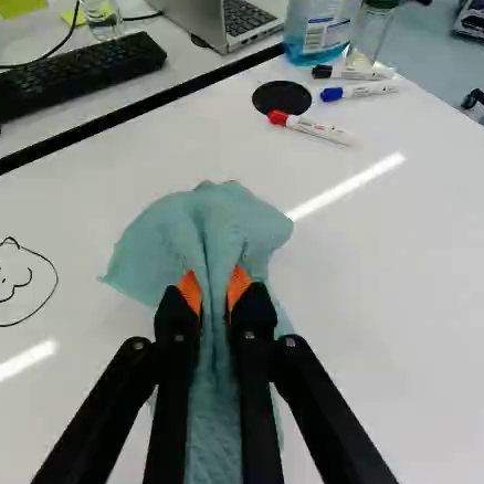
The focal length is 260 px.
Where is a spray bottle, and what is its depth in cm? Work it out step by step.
Location: (326, 10)
Opposite edges: (288, 2), (357, 16)
Apparent span = √((357 − 288)² + (16 − 2)²) = 70 px
True span ≈ 10.9 cm
Distance from the camera = focal length × true span ÷ apparent span = 260 × 10.9 ÷ 70 = 40.5 cm
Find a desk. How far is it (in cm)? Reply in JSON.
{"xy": [437, 287], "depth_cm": 25.6}
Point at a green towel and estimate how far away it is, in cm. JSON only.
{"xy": [204, 221], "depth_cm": 18.2}
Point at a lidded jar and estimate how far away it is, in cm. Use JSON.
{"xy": [374, 24], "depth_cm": 37.3}
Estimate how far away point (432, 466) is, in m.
0.193
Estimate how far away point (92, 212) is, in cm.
32.9
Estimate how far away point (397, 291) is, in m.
0.258
